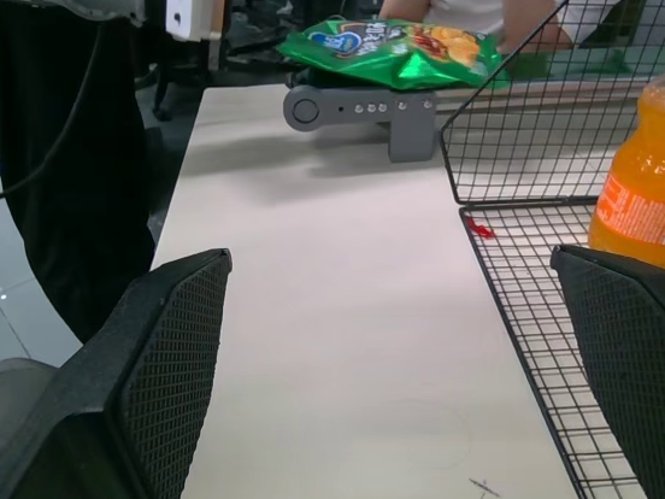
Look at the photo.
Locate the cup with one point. I'd need a view that shows the cup, and this one doesn't.
